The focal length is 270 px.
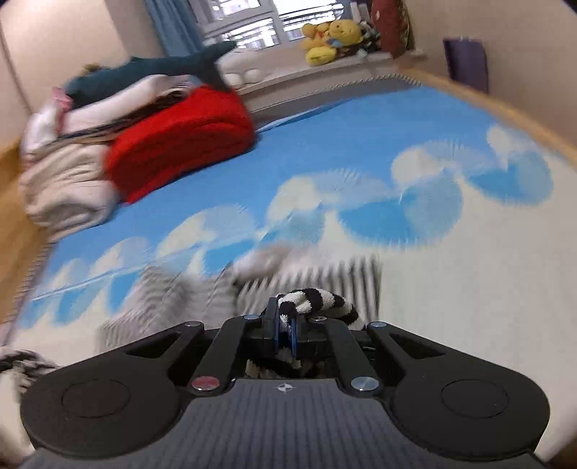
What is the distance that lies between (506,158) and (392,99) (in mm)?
567

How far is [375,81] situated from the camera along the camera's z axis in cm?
113.5

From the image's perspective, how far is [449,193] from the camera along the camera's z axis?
45.8cm

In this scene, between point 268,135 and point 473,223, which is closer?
point 473,223

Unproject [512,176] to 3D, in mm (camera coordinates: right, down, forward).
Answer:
(495, -148, 426)

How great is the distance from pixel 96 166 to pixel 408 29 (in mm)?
1649

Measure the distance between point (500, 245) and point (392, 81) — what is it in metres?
1.09

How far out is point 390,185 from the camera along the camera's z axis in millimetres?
532

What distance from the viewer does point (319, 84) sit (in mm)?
1209

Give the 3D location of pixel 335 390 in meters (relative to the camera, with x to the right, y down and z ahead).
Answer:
(0.011, 0.034, 0.055)

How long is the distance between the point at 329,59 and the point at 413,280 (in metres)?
1.27

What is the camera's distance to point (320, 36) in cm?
116.5

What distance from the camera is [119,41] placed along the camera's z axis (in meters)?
0.92

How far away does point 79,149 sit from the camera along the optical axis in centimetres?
83.0

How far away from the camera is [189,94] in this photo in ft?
2.85

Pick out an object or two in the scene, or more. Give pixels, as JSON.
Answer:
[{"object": "bunched striped roll", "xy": [317, 301]}]

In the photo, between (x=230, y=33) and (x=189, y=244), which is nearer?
(x=189, y=244)

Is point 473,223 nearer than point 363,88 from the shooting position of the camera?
Yes
